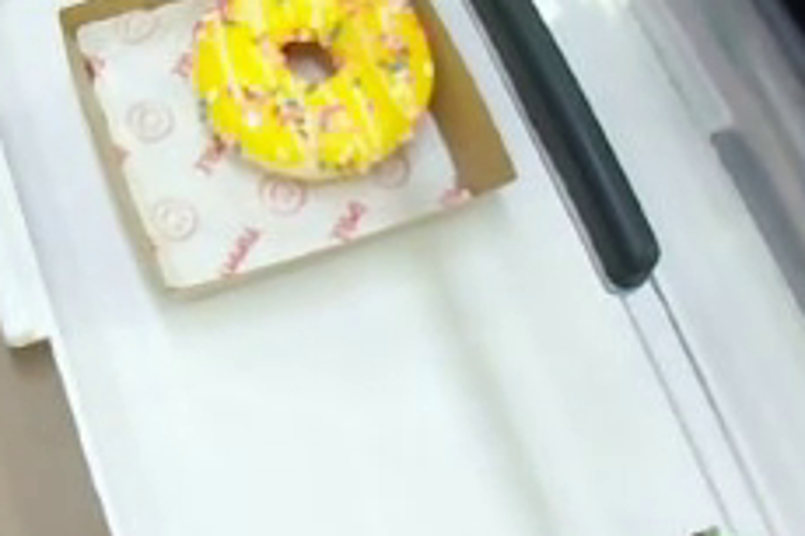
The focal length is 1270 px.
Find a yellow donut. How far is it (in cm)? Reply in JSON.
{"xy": [299, 127], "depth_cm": 48.0}
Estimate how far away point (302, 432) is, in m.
0.453
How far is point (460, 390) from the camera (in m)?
0.467
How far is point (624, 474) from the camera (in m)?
0.459
